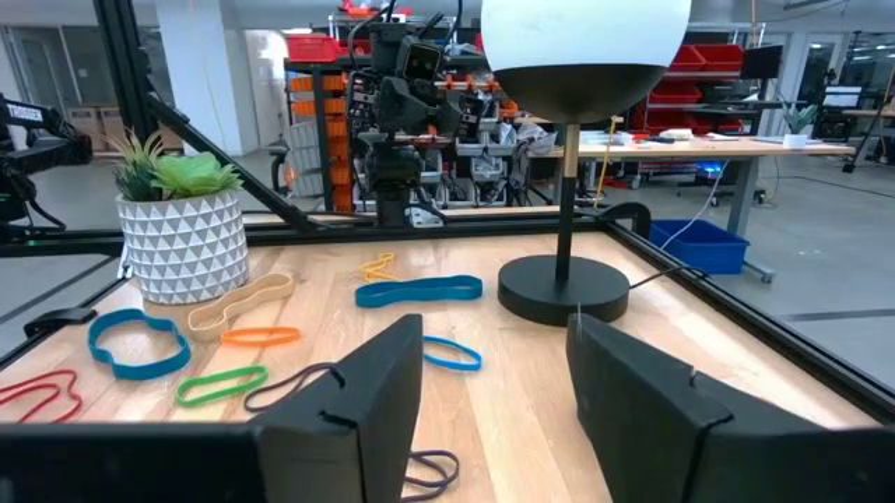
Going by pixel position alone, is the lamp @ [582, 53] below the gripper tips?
no
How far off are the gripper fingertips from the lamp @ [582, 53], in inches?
13.7
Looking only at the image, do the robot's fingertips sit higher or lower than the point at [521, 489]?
higher
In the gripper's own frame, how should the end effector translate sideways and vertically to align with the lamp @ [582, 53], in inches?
right: 4.0; up: 3.2
